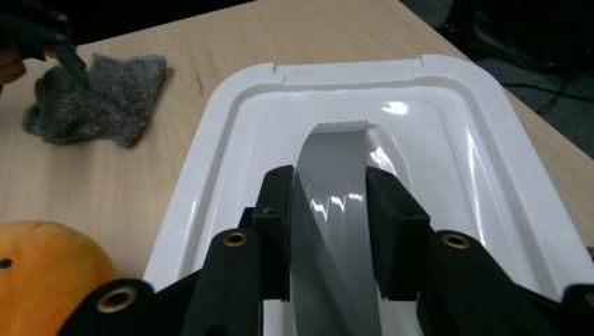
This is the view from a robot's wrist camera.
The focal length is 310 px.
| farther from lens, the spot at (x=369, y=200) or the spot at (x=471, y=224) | The spot at (x=471, y=224). |
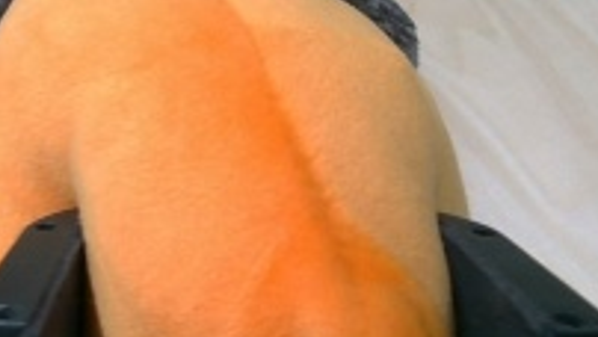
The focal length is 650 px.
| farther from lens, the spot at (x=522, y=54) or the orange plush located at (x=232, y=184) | The spot at (x=522, y=54). |
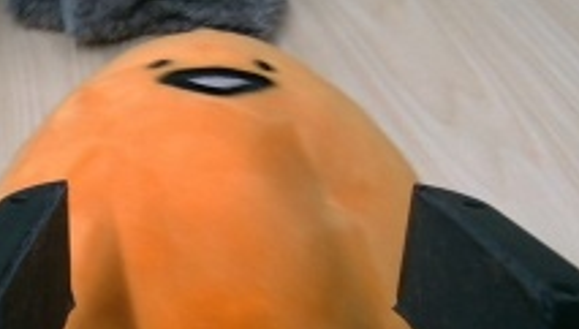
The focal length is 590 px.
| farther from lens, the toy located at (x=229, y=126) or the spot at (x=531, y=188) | The spot at (x=531, y=188). |
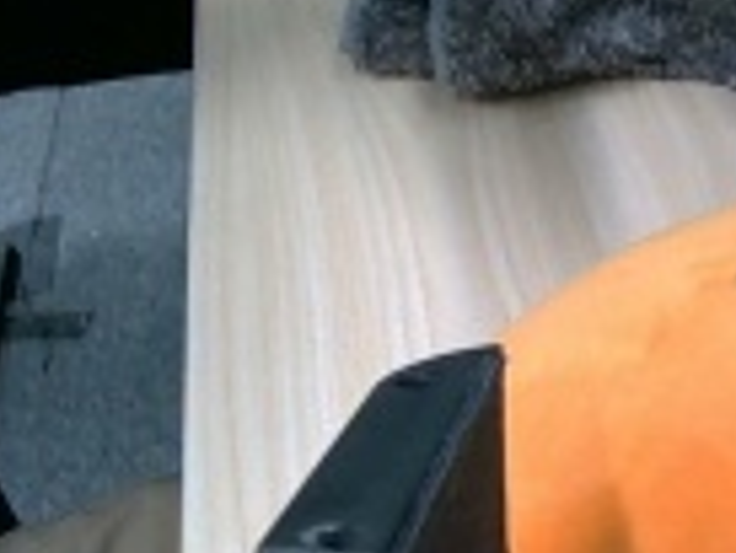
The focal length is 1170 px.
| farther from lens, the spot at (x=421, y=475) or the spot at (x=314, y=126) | The spot at (x=314, y=126). |
